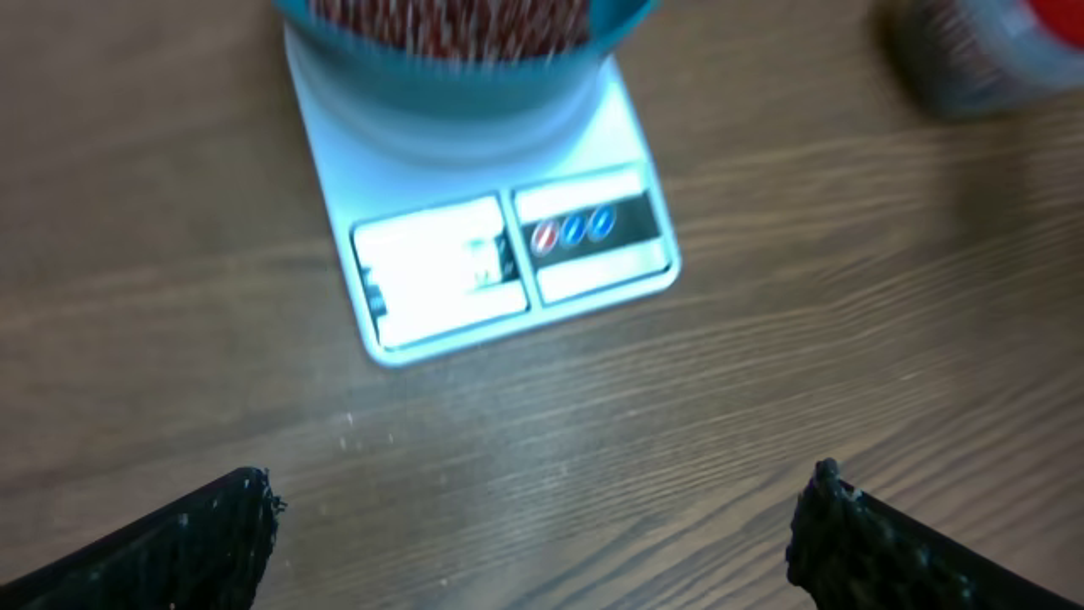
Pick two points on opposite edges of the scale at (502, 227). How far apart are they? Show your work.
Real size ≈ 15.2 cm
Edges: (325, 201), (634, 117)
Size in the image = √((634 − 325)² + (201 − 117)²) = 320 px
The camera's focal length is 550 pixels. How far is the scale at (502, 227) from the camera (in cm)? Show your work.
Depth = focal length × real size / size in the image = 550 × 15.2 / 320 = 26.1 cm
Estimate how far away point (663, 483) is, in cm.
25.9
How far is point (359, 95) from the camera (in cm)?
21.4
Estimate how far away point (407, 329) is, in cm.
23.7
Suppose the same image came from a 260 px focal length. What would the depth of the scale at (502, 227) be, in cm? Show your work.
Depth = focal length × real size / size in the image = 260 × 15.2 / 320 = 12.3 cm
